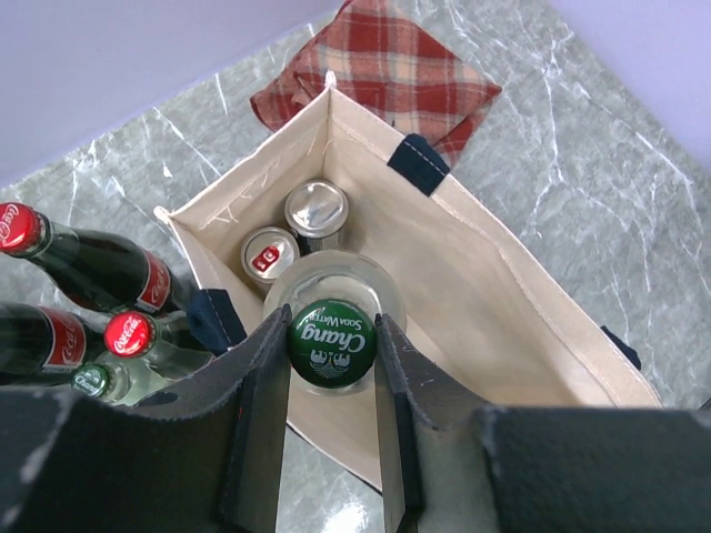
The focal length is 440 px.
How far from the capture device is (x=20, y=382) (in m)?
0.316

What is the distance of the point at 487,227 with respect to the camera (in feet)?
0.952

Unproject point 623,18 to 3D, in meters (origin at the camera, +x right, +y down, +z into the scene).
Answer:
(0.375, -0.349, 0.598)

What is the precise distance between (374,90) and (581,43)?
13.36 inches

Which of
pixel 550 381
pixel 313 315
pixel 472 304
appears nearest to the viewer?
pixel 313 315

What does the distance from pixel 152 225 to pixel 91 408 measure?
0.538m

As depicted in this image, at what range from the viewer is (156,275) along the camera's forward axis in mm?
352

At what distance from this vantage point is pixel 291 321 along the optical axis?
0.450 feet

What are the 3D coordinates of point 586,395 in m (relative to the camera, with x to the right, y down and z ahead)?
(0.164, 0.090, 0.306)

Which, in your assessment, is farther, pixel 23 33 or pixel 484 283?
pixel 23 33

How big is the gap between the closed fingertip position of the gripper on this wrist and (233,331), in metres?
0.124

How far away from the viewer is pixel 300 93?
21.66 inches

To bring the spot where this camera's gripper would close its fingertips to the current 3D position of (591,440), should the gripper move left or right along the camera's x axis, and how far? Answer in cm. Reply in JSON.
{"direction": "right", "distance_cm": 2.4}

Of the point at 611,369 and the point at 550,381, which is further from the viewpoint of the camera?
the point at 550,381

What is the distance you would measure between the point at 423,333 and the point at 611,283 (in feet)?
0.840

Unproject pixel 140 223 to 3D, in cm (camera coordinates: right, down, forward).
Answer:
(-25.7, -5.5, 52.1)

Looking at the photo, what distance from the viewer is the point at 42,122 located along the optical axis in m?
0.483

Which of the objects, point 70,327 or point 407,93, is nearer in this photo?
point 70,327

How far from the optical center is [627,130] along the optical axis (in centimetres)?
60.7

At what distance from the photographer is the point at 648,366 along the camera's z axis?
526 mm

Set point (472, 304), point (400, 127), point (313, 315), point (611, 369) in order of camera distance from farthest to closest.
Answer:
point (400, 127), point (472, 304), point (611, 369), point (313, 315)

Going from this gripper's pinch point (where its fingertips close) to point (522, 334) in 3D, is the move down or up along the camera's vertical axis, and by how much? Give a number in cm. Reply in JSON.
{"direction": "down", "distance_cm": 3.4}

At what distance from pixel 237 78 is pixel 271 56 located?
0.190 ft

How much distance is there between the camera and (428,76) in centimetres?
57.3

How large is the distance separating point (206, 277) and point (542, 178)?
483mm

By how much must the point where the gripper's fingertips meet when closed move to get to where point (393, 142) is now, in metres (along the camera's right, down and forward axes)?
(0.032, -0.102, 0.139)

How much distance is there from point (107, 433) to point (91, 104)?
59.2 centimetres
